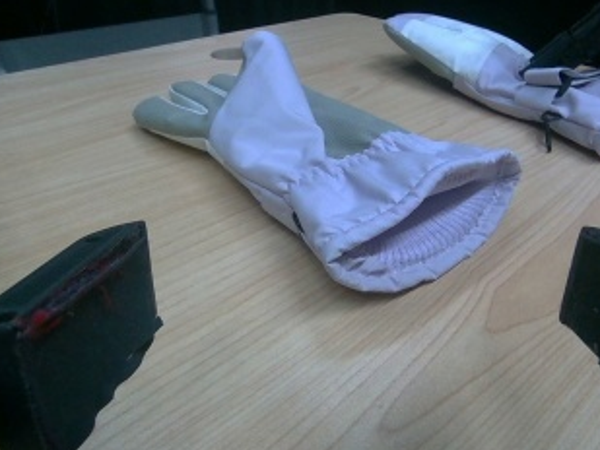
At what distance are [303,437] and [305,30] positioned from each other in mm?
525

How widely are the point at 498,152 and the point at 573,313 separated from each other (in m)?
0.114

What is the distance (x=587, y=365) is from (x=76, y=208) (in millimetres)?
244

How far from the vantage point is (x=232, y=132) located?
0.228m

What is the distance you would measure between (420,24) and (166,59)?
263 mm

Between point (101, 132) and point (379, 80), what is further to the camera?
point (379, 80)

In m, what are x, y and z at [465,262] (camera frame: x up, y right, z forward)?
(-0.017, 0.075, 0.187)

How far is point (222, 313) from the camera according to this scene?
6.64 inches

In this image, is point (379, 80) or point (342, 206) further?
point (379, 80)

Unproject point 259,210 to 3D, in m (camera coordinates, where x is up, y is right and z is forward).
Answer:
(0.008, -0.021, 0.225)

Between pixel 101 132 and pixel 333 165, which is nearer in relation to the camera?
pixel 333 165

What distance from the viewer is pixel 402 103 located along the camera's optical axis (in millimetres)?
339

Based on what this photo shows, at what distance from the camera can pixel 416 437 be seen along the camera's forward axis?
0.413 feet

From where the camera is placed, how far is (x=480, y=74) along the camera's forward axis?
0.330 m

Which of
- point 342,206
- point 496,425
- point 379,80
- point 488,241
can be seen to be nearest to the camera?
point 496,425

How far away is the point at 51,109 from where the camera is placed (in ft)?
1.132

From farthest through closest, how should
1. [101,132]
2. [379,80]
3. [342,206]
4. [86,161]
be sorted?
1. [379,80]
2. [101,132]
3. [86,161]
4. [342,206]

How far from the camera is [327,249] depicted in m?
0.156

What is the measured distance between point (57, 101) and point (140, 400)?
1.015ft

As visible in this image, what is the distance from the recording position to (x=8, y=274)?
0.624 ft

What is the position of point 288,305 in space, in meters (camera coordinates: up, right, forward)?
(-0.032, -0.004, 0.170)

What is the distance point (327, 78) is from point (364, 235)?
27.2 centimetres

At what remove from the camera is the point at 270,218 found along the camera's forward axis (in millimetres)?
219
